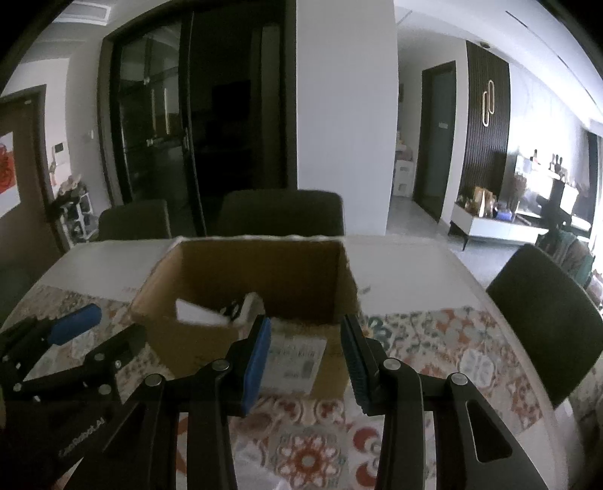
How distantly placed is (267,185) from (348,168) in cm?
58.0

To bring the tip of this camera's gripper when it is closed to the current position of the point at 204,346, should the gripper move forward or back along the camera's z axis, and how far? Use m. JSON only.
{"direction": "forward", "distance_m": 0.068}

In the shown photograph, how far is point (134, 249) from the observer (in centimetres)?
60.0

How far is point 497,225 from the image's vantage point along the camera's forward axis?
178.2cm

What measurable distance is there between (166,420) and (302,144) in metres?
1.386

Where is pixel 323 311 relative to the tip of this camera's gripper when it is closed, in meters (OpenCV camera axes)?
(0.028, 0.045, 0.230)

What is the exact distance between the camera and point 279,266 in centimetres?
31.8

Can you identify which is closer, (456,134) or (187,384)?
(187,384)

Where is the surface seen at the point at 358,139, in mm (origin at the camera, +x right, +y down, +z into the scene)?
(313, -707, 1213)

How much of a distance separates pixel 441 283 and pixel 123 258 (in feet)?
2.879

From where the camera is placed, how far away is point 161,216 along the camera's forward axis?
66.7 centimetres

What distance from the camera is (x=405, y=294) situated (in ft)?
1.424

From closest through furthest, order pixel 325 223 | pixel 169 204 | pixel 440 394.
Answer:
pixel 440 394, pixel 325 223, pixel 169 204

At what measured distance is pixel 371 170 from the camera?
1.314 m

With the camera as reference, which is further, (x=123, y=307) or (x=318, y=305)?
(x=123, y=307)

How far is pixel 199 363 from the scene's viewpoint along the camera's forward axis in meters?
0.218

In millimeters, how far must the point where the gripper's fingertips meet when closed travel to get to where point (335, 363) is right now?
102

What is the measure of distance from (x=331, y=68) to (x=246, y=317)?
1.359 metres

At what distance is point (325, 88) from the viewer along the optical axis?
1.047m

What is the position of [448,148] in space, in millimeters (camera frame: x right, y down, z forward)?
(1740, -1347, 2186)

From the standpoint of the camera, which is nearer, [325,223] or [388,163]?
[325,223]

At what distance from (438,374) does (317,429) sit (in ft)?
0.639

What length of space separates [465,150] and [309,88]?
5.980 feet

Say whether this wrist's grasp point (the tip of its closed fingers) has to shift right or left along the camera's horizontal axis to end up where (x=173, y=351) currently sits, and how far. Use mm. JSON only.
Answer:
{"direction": "left", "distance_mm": 144}

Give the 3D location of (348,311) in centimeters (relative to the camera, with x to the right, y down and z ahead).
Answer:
(4.4, 5.3, 23.3)

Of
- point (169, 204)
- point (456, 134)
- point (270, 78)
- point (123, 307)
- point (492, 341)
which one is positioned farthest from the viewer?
point (456, 134)

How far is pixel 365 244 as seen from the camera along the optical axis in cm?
60.1
